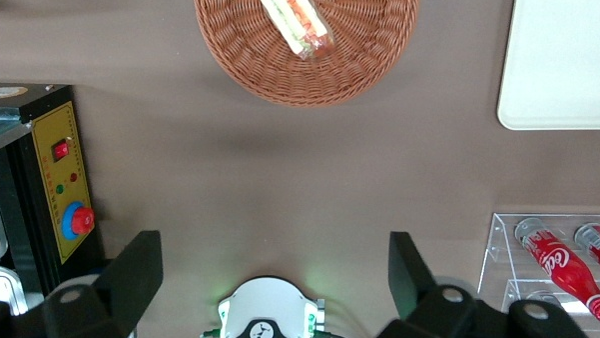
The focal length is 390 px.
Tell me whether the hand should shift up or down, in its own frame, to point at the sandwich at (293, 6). up
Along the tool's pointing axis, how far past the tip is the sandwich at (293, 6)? 333 millimeters
